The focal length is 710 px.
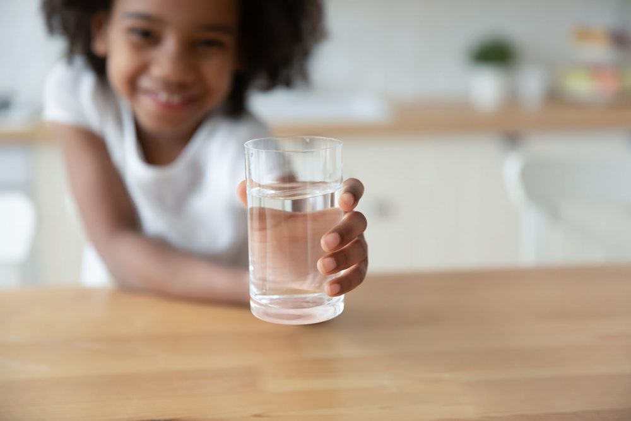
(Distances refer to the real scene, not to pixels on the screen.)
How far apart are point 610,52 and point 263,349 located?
2292 mm

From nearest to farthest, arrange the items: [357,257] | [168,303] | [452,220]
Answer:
[357,257] < [168,303] < [452,220]

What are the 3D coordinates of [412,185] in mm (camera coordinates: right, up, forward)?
(320, 81, 2363)

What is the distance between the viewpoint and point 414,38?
2879 millimetres

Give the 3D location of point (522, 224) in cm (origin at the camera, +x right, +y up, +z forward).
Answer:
(71, -5, 246)

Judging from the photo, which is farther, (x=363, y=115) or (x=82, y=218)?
(x=363, y=115)

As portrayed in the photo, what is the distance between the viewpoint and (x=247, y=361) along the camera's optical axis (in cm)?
80

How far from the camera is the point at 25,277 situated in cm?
140

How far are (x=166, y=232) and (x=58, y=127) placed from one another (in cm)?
27

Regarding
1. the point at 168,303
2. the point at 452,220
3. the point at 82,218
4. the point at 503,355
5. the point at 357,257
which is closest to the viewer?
the point at 357,257

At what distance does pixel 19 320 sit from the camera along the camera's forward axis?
933mm

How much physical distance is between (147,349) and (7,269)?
0.65 meters

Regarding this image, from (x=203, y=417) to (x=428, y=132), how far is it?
5.70 feet

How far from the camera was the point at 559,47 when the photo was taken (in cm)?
294

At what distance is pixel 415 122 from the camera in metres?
2.27

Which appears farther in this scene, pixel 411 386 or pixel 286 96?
pixel 286 96

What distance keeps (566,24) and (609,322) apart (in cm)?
229

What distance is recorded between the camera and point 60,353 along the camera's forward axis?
83 cm

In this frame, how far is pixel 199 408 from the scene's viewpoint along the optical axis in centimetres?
70

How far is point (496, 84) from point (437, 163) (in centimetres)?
51

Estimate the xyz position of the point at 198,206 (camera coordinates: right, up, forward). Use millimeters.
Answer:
(-218, 8, 1331)

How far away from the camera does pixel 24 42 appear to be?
8.89 feet

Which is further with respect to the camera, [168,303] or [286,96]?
[286,96]
